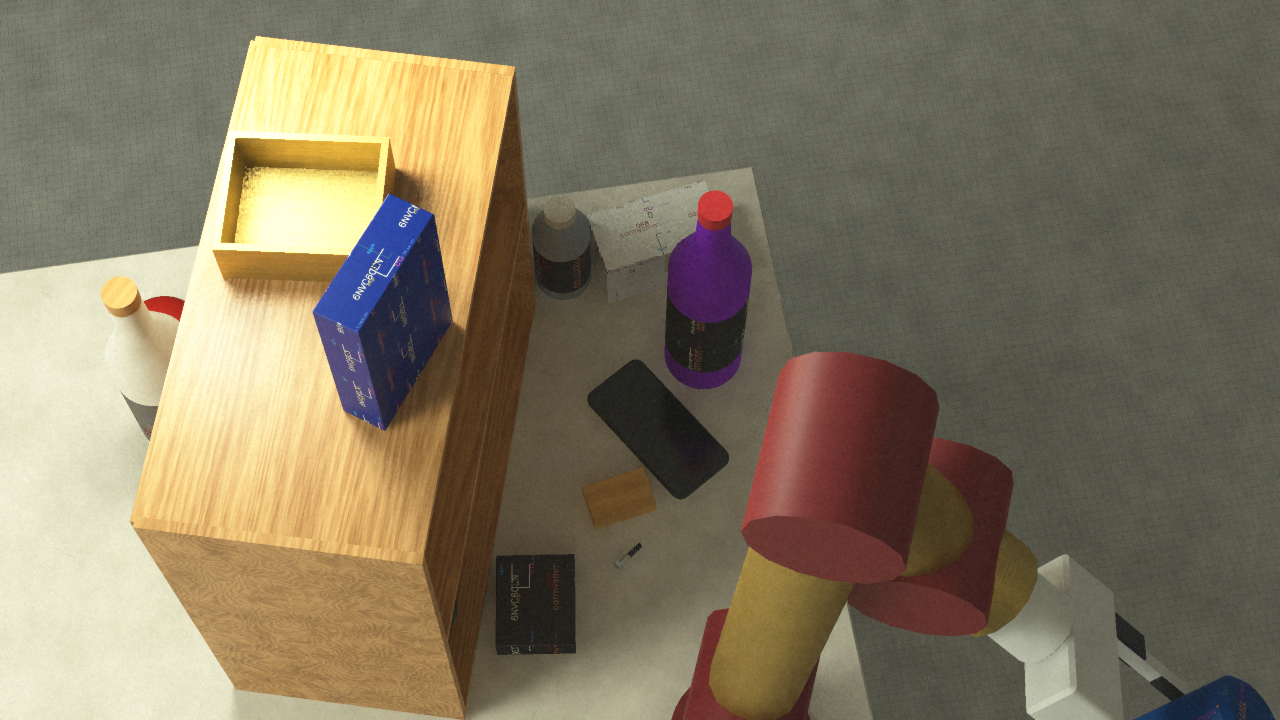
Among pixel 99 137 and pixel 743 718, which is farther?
pixel 99 137

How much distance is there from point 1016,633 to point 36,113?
2.108m

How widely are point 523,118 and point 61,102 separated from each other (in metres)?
0.699

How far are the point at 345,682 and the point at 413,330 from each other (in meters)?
0.459

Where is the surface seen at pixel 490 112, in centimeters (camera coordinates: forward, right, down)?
(162.2, -11.9, -19.7)

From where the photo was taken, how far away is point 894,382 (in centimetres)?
119.0

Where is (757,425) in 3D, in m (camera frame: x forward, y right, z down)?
(1.982, 0.114, 0.064)

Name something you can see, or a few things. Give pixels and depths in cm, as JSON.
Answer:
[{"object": "block", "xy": [619, 498], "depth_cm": 192.6}, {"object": "tray", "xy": [297, 202], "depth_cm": 158.4}]

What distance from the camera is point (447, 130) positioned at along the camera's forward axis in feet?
5.299

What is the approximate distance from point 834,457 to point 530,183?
191.5 centimetres

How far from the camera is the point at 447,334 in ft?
5.055

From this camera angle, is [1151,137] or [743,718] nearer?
[743,718]

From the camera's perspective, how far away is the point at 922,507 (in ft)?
4.101

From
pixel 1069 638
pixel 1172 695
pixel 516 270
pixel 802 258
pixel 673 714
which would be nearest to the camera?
pixel 1069 638

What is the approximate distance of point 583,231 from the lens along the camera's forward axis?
6.400 feet

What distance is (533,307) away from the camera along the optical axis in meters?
2.020

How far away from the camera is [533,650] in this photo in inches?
73.73

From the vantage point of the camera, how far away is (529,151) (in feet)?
10.033
